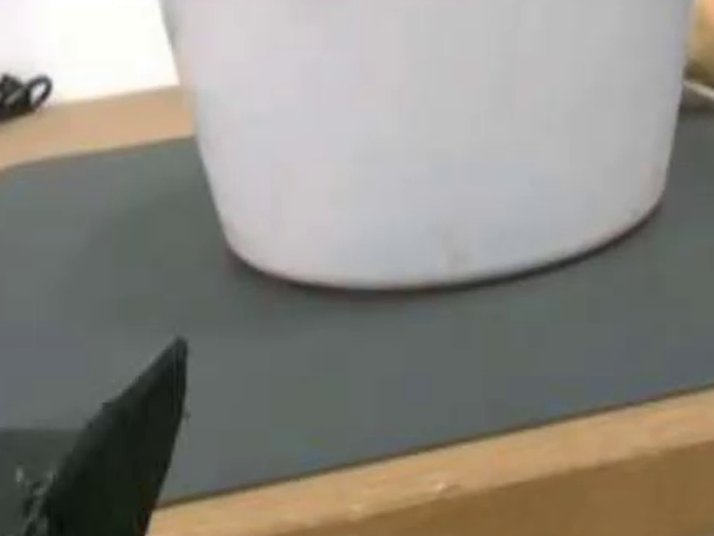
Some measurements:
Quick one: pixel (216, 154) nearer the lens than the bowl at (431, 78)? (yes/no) no
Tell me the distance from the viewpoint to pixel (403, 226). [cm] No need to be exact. Maybe 27 centimeters.
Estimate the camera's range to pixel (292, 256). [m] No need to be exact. Somewhere near 0.29 meters.
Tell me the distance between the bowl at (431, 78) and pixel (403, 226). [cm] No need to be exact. The distance is about 4 centimeters.
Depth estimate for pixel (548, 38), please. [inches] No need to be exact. Maybe 10 inches.
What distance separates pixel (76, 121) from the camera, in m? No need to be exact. The depth is 0.71 meters.
